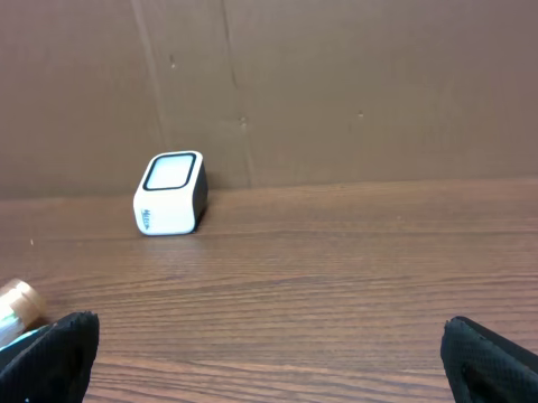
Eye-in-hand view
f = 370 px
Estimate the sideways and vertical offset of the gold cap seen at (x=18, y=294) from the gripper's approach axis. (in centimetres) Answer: 24.8 cm left, 16.0 cm down
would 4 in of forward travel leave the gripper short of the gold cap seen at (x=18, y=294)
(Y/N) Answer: Y
